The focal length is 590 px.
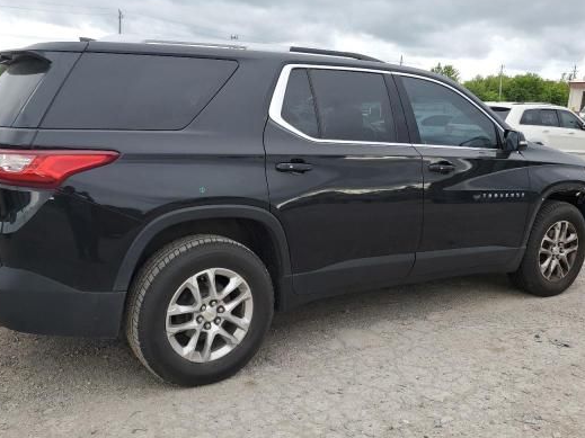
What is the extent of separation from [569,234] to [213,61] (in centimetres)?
335

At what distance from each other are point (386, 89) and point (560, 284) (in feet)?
7.68

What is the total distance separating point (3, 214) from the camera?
2.65 metres

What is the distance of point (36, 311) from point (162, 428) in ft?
2.64

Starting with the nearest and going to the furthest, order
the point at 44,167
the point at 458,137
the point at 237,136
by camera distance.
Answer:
the point at 44,167, the point at 237,136, the point at 458,137

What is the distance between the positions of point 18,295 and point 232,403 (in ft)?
3.82

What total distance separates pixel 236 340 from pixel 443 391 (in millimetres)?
1149

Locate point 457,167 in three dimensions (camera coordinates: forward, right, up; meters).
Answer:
(4.04, 1.12, 0.35)

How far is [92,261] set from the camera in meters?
2.72

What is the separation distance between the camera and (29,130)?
8.69ft

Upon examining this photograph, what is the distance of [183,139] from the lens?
2922 mm

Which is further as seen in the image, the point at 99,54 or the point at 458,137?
the point at 458,137

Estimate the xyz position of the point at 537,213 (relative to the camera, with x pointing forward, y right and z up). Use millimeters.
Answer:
(4653, 1905, 44)

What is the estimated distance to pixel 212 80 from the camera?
3.14 m

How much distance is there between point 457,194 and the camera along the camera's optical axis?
4035 mm

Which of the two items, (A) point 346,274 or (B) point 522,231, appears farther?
(B) point 522,231

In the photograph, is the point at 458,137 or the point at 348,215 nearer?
the point at 348,215

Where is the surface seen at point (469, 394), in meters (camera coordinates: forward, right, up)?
(3.16, 0.94, -0.94)

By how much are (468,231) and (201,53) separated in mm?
2232

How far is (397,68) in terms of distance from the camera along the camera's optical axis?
3927 millimetres

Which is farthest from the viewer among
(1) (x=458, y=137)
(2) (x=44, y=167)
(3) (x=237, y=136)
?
(1) (x=458, y=137)

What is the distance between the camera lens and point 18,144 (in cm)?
261

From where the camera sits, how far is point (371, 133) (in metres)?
3.68
